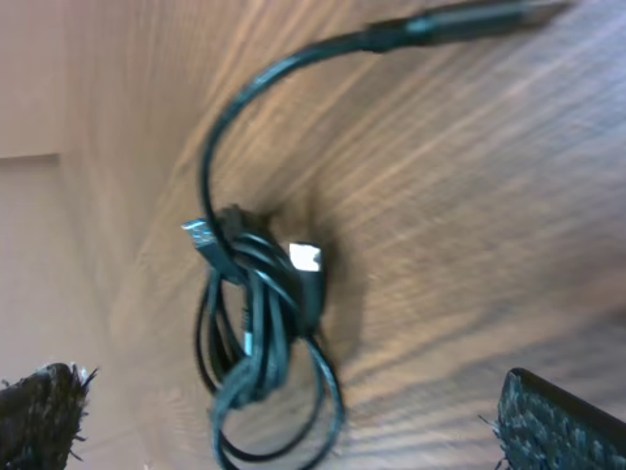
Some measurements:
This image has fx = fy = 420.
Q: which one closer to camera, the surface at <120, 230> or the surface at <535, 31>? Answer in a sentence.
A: The surface at <535, 31> is closer.
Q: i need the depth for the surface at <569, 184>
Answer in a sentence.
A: I'd estimate 10.7 centimetres.
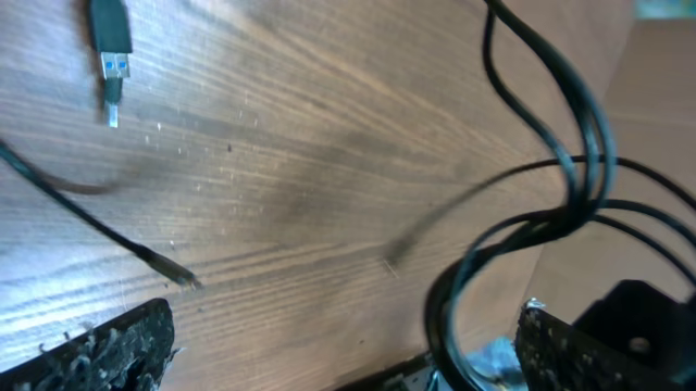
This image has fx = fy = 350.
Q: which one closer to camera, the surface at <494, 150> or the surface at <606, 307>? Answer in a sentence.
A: The surface at <606, 307> is closer.
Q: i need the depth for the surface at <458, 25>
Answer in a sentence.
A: I'd estimate 37.3 centimetres.
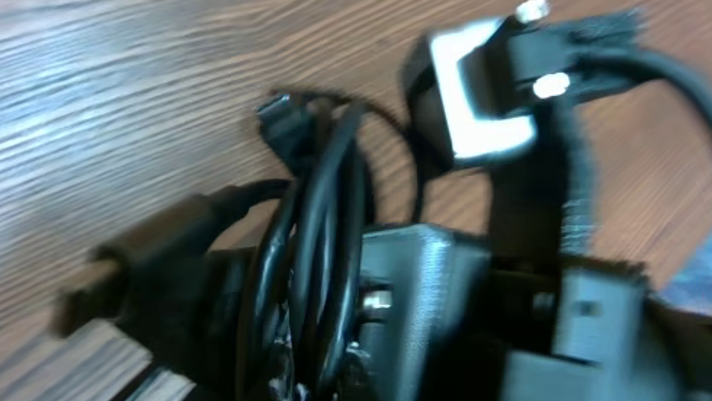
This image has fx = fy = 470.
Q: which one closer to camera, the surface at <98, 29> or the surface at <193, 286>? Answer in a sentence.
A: The surface at <193, 286> is closer.
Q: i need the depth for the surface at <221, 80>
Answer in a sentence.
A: I'd estimate 24.2 centimetres.
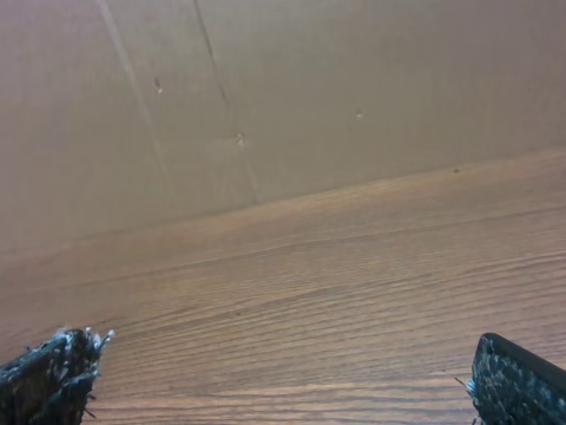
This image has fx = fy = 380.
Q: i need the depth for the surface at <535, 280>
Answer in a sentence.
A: I'd estimate 33.4 centimetres.
